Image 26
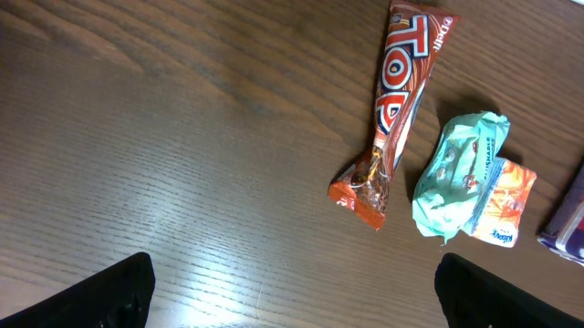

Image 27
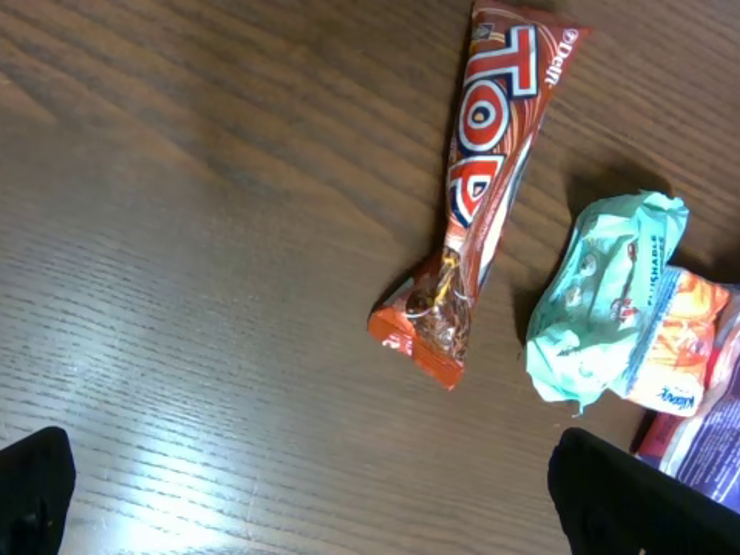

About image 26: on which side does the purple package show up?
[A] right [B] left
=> [A]
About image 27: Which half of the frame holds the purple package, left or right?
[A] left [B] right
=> [B]
